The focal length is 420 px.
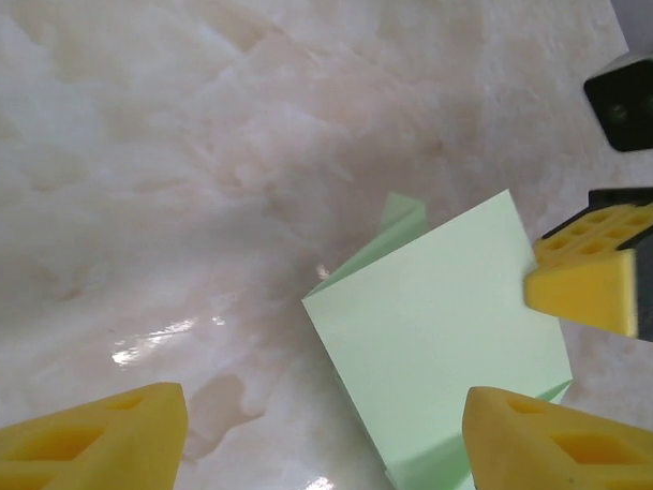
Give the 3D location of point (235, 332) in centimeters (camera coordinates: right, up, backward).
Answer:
(-4.2, -4.0, -19.3)

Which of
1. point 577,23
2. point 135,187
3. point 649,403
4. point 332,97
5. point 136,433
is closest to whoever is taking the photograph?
point 136,433

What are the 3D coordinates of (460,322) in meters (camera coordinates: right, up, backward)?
(0.053, -0.030, -0.166)

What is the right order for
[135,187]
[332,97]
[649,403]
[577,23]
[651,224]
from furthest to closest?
[577,23]
[649,403]
[332,97]
[135,187]
[651,224]

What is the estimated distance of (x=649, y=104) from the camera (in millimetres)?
172

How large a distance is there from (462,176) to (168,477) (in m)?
0.27

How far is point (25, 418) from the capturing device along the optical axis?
0.15 metres

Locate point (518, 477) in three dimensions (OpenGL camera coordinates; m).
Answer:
(0.032, -0.039, -0.069)

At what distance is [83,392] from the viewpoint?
15.8 centimetres

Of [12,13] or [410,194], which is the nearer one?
[12,13]

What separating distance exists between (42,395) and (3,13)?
15.2 cm

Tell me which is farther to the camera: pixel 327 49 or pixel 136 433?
pixel 327 49

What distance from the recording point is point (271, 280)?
208 millimetres

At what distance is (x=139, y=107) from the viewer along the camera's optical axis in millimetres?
190

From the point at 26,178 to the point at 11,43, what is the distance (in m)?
0.06

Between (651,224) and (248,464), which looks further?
(248,464)

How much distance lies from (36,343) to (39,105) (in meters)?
0.10

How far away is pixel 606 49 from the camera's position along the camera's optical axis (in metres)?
0.46

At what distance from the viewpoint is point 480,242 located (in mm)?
163

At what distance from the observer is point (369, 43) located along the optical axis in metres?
0.28

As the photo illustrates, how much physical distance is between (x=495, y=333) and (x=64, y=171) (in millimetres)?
187

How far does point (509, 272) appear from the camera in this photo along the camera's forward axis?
0.17 meters

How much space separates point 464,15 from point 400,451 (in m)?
0.32
